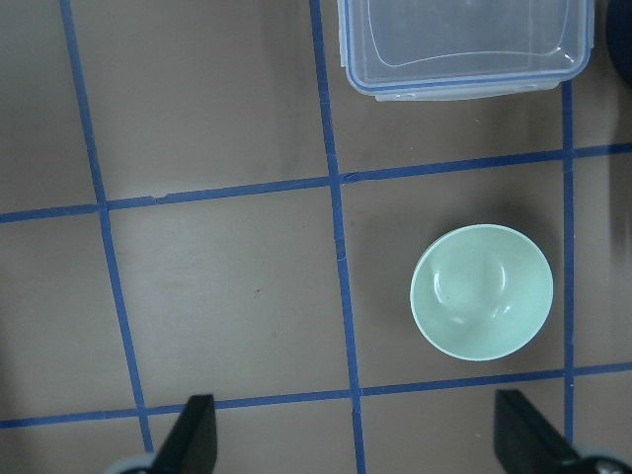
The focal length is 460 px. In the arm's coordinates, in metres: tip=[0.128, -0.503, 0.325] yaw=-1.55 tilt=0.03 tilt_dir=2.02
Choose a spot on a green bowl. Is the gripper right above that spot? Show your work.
Green bowl: pixel (481, 286)
Going straight down, the gripper lands at: (337, 253)
Gap right in the picture ~ 0.150 m
Gap up in the picture ~ -0.037 m
Picture right, in the arm's axes = (cos(yaw), sin(yaw)) = (cos(-1.55), sin(-1.55)) = (0.021, -1.000)
Picture up, in the arm's axes = (-sin(yaw), cos(yaw)) = (1.000, 0.021)
Move = gap right * picture right + gap up * picture up = 0.150 * (0.021, -1.000) + (-0.037) * (1.000, 0.021) = (-0.034, -0.151) m
Target = tip + move = (0.128, -0.503) + (-0.034, -0.151) = (0.094, -0.654) m
Distance to move = sqrt((-0.034)**2 + (-0.151)**2) = 0.155 m
Lined up (within 0.02 m)? 0.155 >= 0.02, so no
